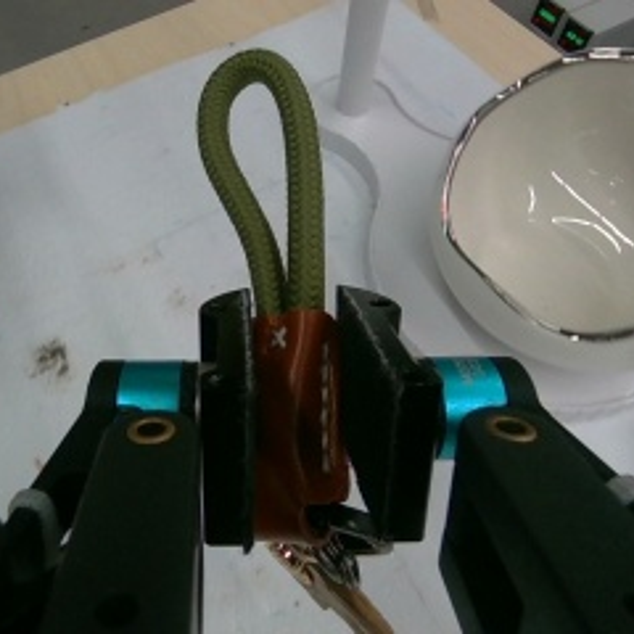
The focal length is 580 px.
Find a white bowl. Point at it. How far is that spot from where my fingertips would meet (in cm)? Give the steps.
Where the fingertips would meet: pixel (279, 349), depth ≈ 11.2 cm
White bowl: pixel (614, 241), depth ≈ 27.9 cm
Ahead = object depth − fingertip depth = 27.9 − 11.2 = 16.7 cm
Right of the fingertips ≈ 17.7 cm
Down from the fingertips ≈ -4.3 cm
Straight-line distance = √(ahead² + right² + down²) = √(16.7² + 17.7² + (-4.3)²) = 24.7 cm
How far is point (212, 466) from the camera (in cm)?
7.7
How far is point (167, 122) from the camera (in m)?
0.381
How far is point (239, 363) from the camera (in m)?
0.081
